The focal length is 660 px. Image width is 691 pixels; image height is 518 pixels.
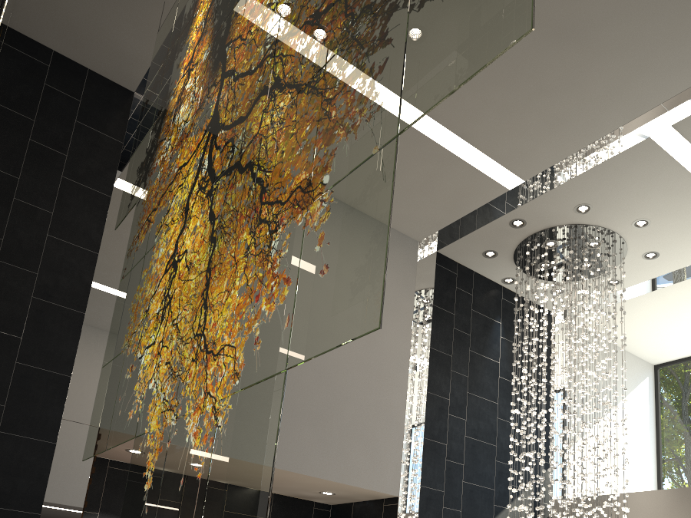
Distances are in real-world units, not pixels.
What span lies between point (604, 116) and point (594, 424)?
294cm

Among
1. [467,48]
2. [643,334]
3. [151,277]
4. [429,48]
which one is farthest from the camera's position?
[643,334]

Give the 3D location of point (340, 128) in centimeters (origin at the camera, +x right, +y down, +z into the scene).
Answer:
(-1, -39, 225)

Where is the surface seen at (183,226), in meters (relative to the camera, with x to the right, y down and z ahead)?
(-0.79, -0.14, 3.38)

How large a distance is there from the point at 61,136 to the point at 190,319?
152 inches

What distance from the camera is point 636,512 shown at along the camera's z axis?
7.54 metres

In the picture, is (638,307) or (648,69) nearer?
(648,69)

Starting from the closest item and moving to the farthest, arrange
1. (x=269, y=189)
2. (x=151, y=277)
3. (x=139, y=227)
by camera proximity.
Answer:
(x=269, y=189) < (x=151, y=277) < (x=139, y=227)

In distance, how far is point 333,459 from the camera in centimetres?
647

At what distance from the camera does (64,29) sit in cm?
615

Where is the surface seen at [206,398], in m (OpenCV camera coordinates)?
(-0.52, 0.51, 2.41)

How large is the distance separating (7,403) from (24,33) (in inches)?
125

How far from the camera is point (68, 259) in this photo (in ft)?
18.7

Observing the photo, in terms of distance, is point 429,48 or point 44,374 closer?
point 429,48

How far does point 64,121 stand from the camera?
6156 millimetres

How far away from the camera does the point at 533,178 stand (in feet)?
23.3

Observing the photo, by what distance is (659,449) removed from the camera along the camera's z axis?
10037mm

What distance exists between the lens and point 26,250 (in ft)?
18.1

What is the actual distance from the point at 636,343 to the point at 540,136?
505 centimetres

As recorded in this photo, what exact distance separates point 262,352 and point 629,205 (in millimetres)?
6157

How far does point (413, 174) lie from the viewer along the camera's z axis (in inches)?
286

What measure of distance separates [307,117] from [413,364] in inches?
213

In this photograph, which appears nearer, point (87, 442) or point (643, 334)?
point (87, 442)
